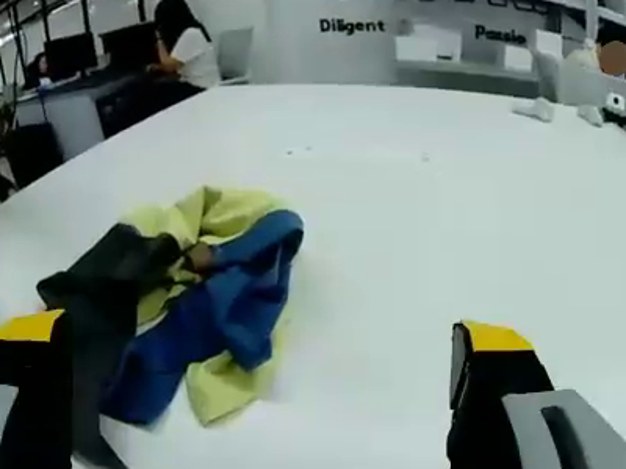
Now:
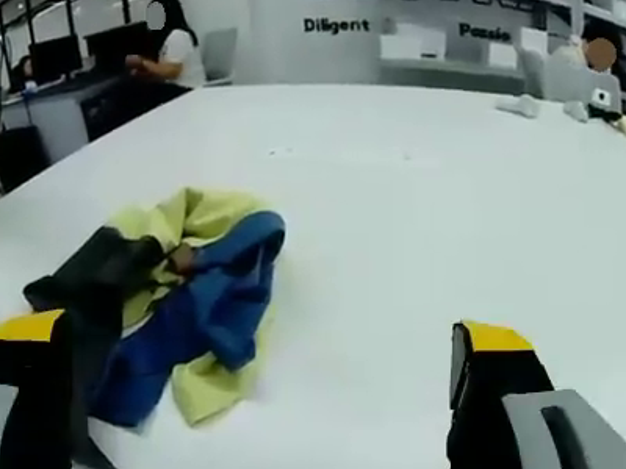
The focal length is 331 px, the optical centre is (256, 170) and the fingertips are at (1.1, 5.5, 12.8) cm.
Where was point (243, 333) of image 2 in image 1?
[260, 332]
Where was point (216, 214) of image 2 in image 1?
[234, 213]
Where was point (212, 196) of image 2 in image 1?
[230, 194]
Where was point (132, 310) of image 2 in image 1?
[147, 307]
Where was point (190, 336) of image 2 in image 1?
[206, 335]
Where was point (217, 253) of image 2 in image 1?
[235, 251]
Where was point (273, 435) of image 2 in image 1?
[287, 435]
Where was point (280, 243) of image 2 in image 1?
[299, 242]
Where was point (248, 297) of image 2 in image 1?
[266, 297]
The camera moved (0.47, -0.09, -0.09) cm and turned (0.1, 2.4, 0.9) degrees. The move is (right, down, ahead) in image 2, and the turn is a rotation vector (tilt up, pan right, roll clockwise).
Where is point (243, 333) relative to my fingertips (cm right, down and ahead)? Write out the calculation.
In image 1: (260, 332)
Lens distortion: too large to triangulate
Depth ≈ 20.2 cm
Right of the camera ≈ -0.9 cm
Down from the camera ≈ 11.0 cm
Offset = (right, down, depth) − fingertips = (-0.9, 11.0, 20.2) − (1.1, 5.5, 12.8) = (-2.0, 5.5, 7.4) cm
Between the fingers? no
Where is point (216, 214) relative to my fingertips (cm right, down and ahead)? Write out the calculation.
In image 1: (234, 213)
Lens distortion: small
Corrected for the turn = (234, 213) rotated by (-0.1, -2.4, -0.9) degrees = (221, 214)
Parallax in x = 221 − 216 = 5 px, too small to triangulate
Depth ≈ 29.2 cm
Right of the camera = (x − centre x) × depth ÷ focal length = (216 − 256) × 29.2 ÷ 331 = -3.5 cm
Down from the camera = (y − centre y) × depth ÷ focal length = (214 − 170) × 29.2 ÷ 331 = 3.9 cm
Offset = (right, down, depth) − fingertips = (-3.5, 3.9, 29.2) − (1.1, 5.5, 12.8) = (-4.6, -1.6, 16.4) cm
Between the fingers? no
